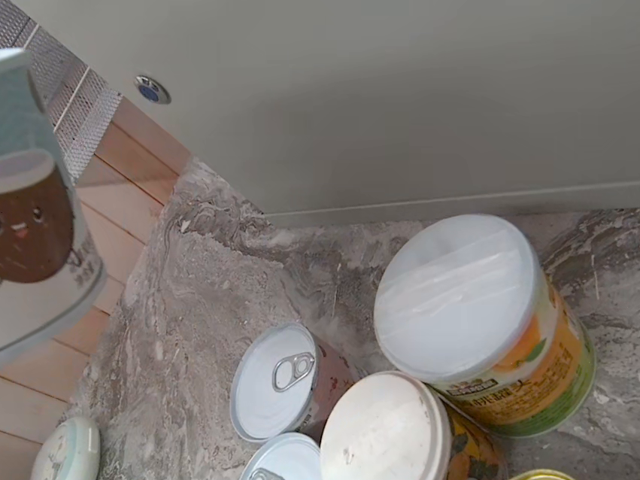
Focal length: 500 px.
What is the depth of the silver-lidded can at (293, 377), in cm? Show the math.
Actual size ≈ 7.1 cm
Edge pixels: (249, 441), (319, 340)
Size in the image = sqrt((319 - 249)^2 + (441 - 340)^2) = 123 px
Depth = focal length * actual size / size in the image = 500 * 7.1 / 123 = 28.9 cm
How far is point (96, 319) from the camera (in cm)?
76.3
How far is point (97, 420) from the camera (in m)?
0.599
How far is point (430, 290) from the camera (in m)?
0.225
